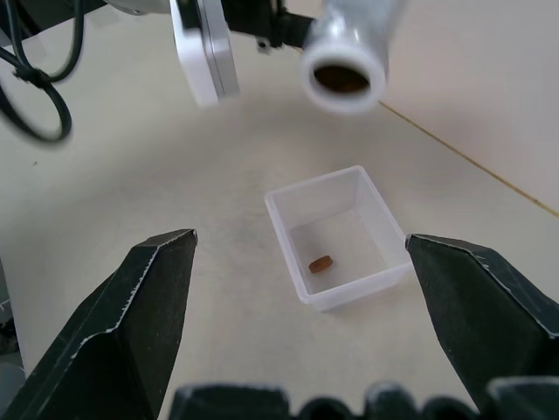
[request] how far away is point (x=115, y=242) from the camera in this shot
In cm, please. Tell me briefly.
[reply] Around 28.4 centimetres.
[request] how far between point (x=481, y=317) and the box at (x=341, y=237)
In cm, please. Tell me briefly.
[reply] Roughly 19.2 centimetres in a straight line.
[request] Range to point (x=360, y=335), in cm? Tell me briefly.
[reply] Point (x=360, y=335) sits about 21.4 centimetres away.
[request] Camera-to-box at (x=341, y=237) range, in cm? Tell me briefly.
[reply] The box at (x=341, y=237) sits about 26.1 centimetres away.
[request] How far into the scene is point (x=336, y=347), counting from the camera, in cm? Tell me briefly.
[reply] 21.2 centimetres or so.
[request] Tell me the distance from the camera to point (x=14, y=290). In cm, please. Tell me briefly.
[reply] About 26.8 centimetres from the camera.
